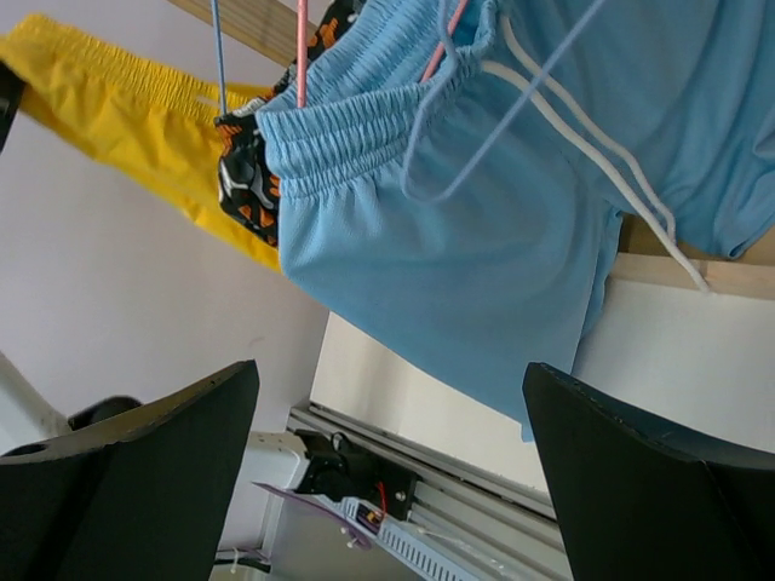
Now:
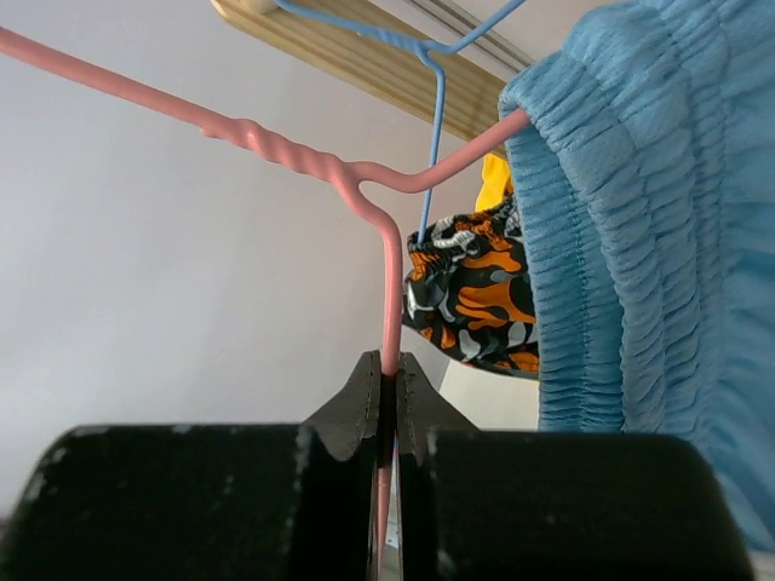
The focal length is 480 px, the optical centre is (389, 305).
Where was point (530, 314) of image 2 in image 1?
hidden
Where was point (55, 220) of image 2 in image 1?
out of view
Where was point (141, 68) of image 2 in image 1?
out of view
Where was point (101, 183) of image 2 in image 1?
out of view
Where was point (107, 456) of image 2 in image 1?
on the gripper
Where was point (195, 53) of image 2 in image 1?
hidden
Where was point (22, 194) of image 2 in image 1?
out of view
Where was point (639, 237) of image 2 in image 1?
out of view
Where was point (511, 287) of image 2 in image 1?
hidden
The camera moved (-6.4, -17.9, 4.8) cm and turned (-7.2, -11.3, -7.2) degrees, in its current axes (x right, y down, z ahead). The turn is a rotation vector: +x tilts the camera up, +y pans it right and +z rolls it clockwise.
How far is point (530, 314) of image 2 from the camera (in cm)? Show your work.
In image 1: hidden, so can't triangulate
Depth ≈ 34.4 cm
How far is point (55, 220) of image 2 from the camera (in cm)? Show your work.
In image 1: out of view, so can't triangulate
Depth ≈ 65.6 cm
